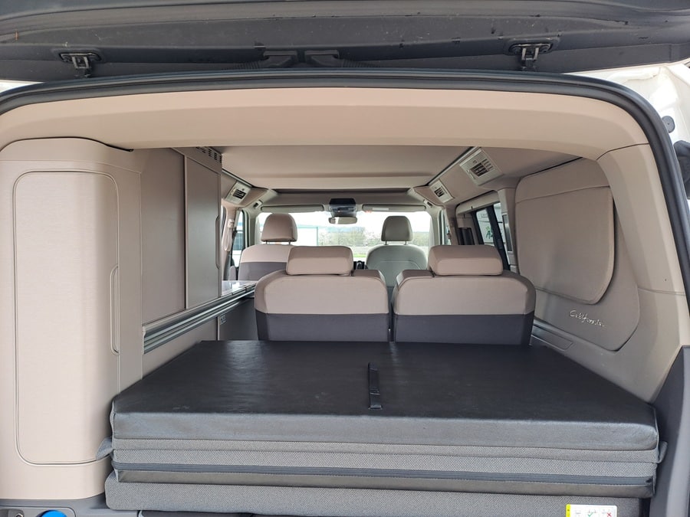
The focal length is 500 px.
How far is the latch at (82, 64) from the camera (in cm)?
85.0
